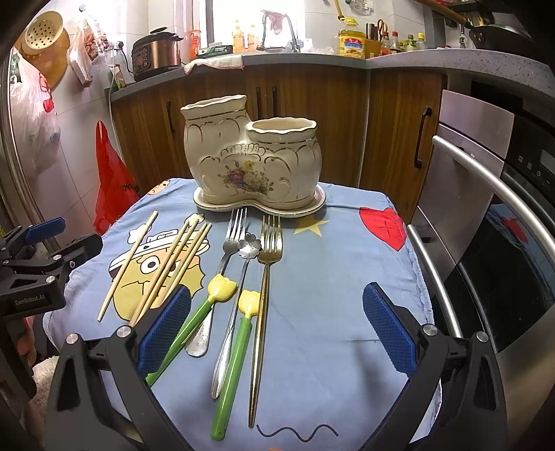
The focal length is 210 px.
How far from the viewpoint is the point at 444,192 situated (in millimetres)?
322

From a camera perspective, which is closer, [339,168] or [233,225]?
[233,225]

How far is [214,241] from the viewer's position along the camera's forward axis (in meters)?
0.252

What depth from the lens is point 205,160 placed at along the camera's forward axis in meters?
0.227

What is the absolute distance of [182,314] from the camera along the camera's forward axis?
96 mm

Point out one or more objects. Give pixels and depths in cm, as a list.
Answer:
- flower-bowled spoon (249,246): 23.7 cm
- cream two-pot ceramic holder (253,163): 22.6 cm
- blue cartoon cloth (330,278): 20.0 cm

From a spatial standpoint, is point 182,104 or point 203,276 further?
point 182,104

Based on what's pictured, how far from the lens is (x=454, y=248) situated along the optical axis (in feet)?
0.969

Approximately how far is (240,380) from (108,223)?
0.960 metres

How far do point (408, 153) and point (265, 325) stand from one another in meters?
0.540

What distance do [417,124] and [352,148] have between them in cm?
45.1

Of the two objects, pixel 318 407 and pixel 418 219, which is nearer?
pixel 318 407

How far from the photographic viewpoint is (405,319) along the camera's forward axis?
73mm

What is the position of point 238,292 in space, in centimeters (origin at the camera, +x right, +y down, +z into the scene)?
(-3.4, 6.1, 19.2)

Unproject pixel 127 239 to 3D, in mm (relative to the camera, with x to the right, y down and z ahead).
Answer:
(-216, 17, 259)

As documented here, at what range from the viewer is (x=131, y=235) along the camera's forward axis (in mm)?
265

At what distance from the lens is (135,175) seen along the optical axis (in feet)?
3.155

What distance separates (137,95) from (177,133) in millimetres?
301
